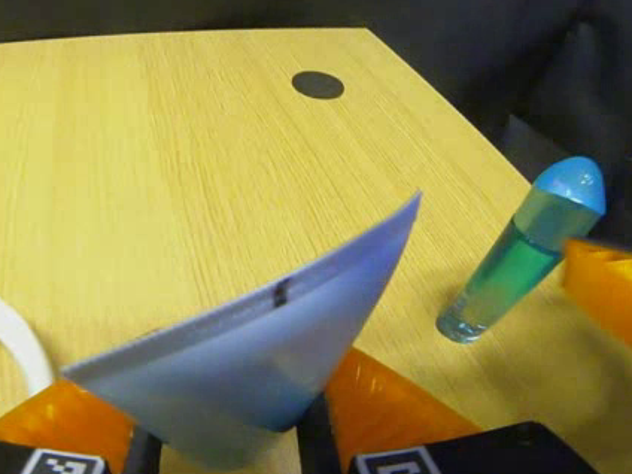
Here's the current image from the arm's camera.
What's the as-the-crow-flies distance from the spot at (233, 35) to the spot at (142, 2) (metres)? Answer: About 0.112 m.
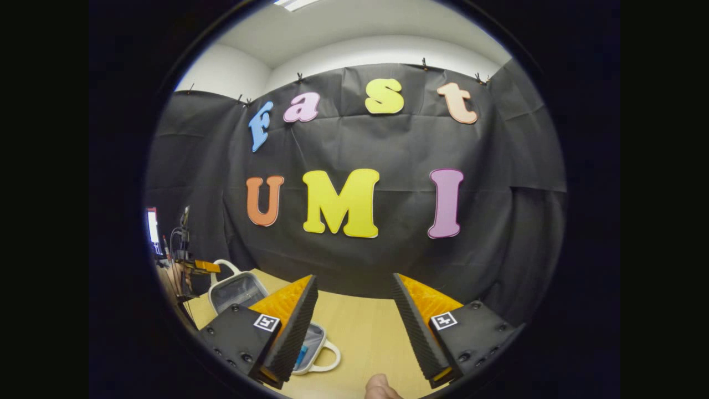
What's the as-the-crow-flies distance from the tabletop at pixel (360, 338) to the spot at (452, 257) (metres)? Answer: About 0.531 m.
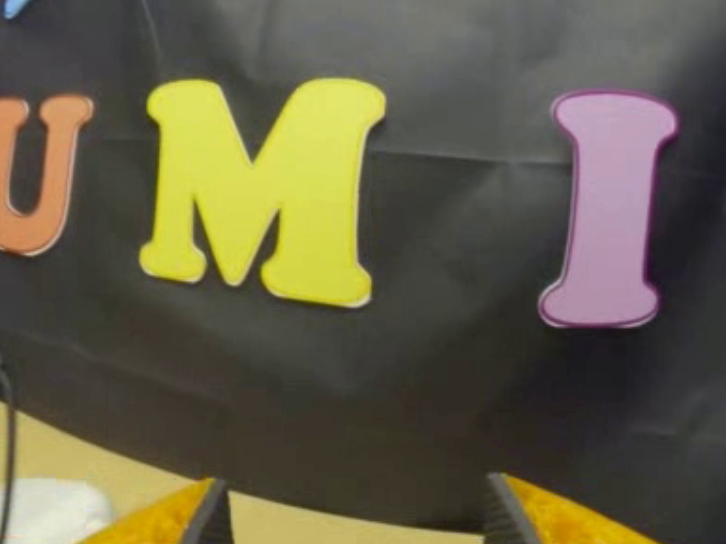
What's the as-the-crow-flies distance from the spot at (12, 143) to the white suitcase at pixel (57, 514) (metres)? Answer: About 0.703 m.
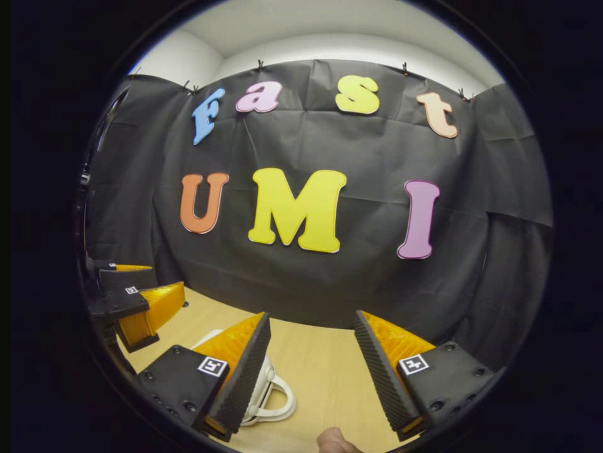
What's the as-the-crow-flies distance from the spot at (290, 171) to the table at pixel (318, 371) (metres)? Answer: About 0.783 m.
